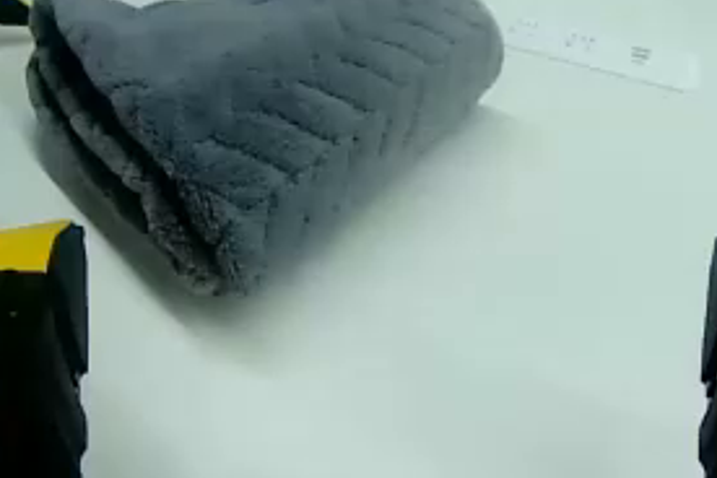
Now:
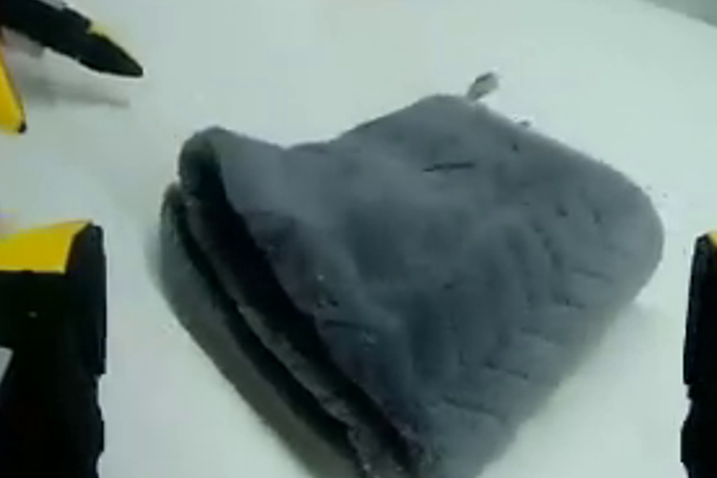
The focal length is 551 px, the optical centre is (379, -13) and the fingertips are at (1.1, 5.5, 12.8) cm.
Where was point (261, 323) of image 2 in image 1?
[84, 124]
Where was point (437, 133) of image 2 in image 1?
out of view
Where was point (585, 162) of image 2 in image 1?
out of view
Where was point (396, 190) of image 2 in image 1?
[217, 15]
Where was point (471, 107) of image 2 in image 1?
out of view
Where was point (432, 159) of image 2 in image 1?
out of view
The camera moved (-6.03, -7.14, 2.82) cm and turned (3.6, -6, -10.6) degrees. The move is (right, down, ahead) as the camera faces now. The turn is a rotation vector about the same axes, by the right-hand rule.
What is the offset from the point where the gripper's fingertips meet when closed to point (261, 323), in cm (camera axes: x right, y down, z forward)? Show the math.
Same point in image 1: (84, 124)
Lens distortion: too large to triangulate
Estimated depth ≈ 16.5 cm
Right of the camera ≈ -4.2 cm
Down from the camera ≈ 11.9 cm
From the fingertips = (right, down, depth) - fingertips = (-4.2, 11.9, 16.5) - (1.1, 5.5, 12.8) = (-5.3, 6.4, 3.7) cm
Between the fingers? no
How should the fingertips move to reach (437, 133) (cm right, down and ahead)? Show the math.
Same point in image 1: out of view, so can't triangulate
Estimated depth ≈ 28.0 cm
Right of the camera ≈ 3.1 cm
Down from the camera ≈ 7.7 cm
From the fingertips = (right, down, depth) - fingertips = (3.1, 7.7, 28.0) - (1.1, 5.5, 12.8) = (2.0, 2.2, 15.2) cm
Between the fingers? no
